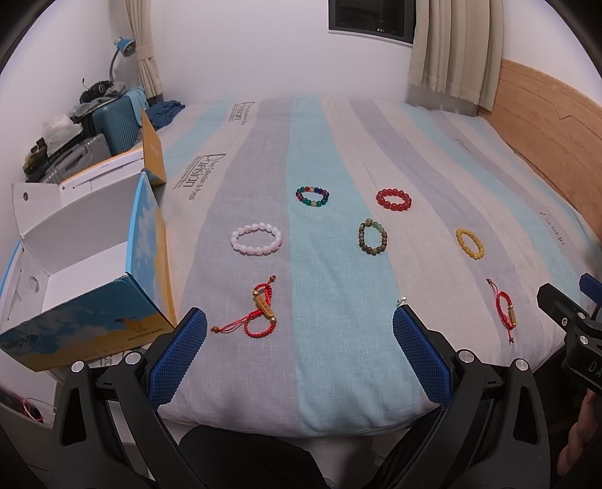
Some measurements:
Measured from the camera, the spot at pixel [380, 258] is 32.6 cm away.
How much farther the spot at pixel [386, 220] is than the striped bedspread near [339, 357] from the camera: 15.6 cm.
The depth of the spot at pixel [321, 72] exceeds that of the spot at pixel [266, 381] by 76.4 cm.
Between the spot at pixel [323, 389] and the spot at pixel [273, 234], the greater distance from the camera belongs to the spot at pixel [273, 234].
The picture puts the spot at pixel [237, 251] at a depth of 33.5 cm.
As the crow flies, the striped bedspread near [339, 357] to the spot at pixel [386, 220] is 25.3 cm.
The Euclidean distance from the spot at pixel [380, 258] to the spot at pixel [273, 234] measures 16.7 cm.
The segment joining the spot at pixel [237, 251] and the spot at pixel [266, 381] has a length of 19.1 cm.
